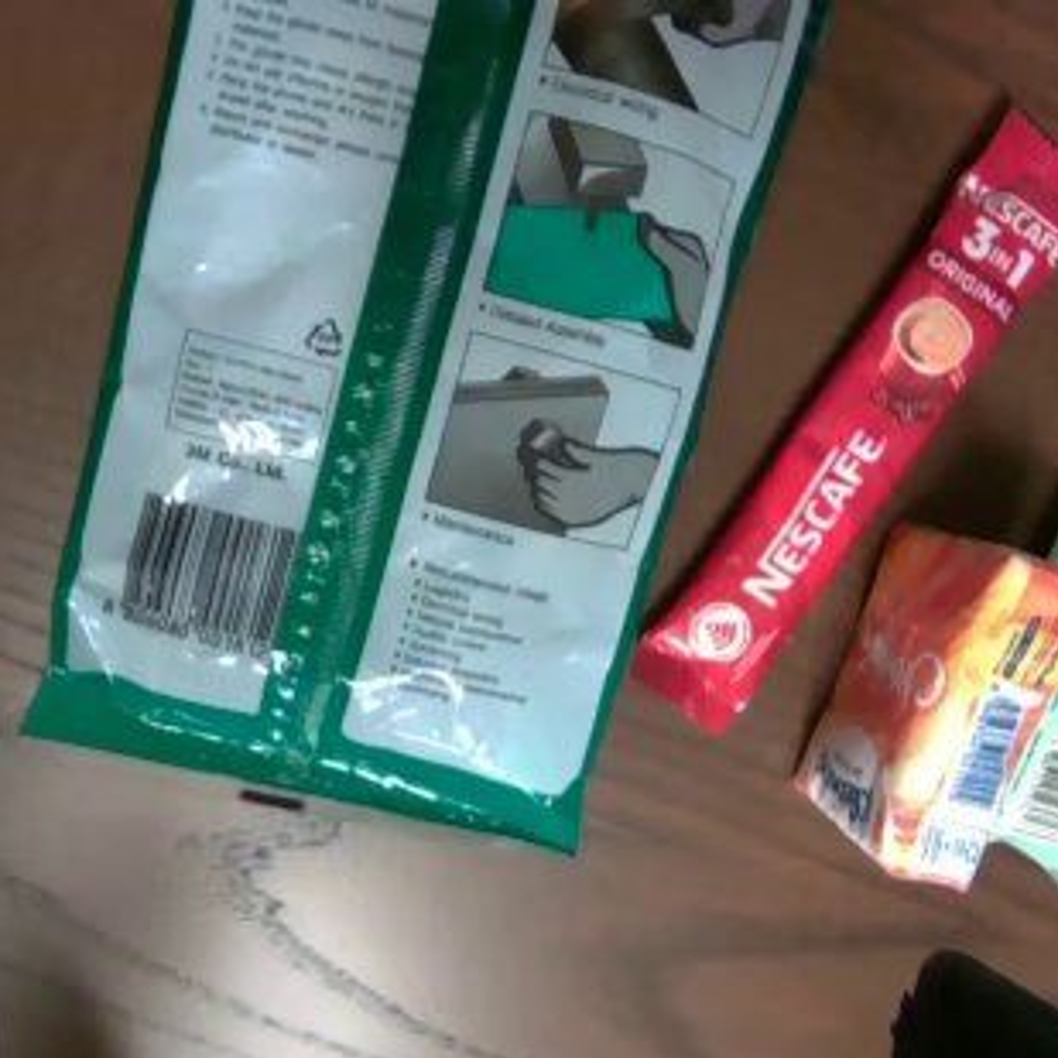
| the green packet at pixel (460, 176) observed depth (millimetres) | 237 |
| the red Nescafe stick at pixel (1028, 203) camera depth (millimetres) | 252 |
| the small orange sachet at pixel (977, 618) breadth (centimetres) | 4.6 |
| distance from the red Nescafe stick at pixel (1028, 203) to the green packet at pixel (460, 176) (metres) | 0.131 |
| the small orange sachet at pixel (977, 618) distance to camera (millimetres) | 232 |
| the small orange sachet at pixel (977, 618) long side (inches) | 2.8 |
